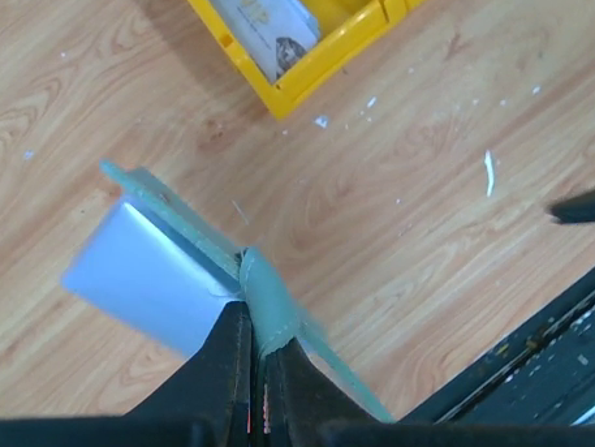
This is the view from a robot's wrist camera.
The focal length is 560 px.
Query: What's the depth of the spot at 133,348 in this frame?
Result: That's 17.6 in.
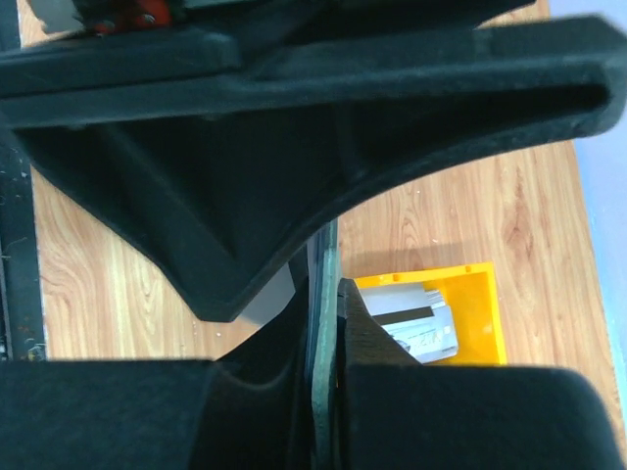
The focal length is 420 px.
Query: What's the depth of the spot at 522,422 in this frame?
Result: That's 1.2 in.
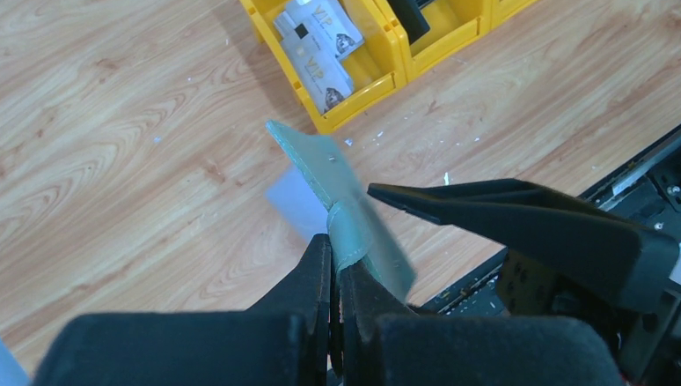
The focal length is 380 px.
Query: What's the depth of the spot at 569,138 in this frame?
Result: That's 19.6 in.
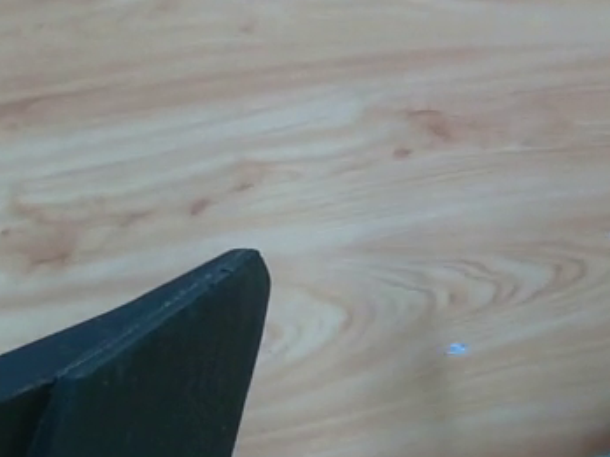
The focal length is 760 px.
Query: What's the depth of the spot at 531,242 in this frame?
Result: That's 12.4 in.
